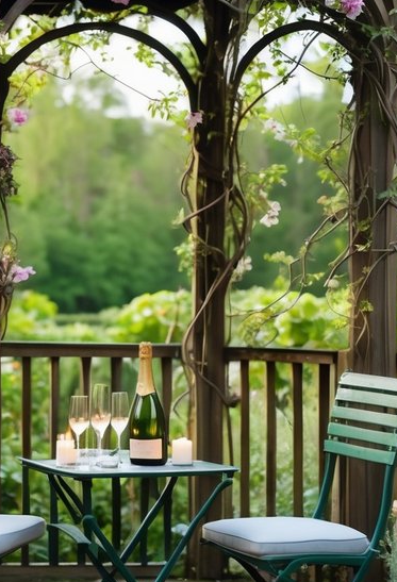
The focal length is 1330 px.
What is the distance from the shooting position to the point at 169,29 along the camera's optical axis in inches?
254

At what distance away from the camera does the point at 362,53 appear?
5.71 m

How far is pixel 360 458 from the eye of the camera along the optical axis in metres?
5.00

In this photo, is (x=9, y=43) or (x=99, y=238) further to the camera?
(x=99, y=238)

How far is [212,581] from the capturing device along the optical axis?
641 centimetres

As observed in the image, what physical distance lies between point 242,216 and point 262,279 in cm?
1480

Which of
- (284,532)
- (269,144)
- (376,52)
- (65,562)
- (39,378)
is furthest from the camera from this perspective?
(269,144)

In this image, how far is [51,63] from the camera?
21.2 ft

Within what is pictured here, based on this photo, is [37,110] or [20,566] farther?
[37,110]

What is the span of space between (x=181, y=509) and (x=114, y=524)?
42.6 inches

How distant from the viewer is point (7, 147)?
17.4ft

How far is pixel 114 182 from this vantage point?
2241cm

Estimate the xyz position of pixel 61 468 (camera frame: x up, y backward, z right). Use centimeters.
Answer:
(-62, -468, -48)

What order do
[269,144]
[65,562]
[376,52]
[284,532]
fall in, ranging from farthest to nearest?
[269,144], [65,562], [376,52], [284,532]

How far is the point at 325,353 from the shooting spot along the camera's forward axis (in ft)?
20.0

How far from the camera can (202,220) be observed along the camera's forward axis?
245 inches

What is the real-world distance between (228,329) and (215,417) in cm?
50

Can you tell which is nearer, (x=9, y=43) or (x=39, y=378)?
(x=9, y=43)

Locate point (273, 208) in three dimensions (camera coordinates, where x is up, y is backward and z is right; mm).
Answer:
(369, -5905, 330)

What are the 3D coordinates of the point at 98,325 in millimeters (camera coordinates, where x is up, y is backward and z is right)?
(-450, -17653, -1327)

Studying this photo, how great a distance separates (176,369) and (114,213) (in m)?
12.0

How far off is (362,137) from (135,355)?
171 centimetres

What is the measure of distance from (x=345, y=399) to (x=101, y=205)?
56.5 ft
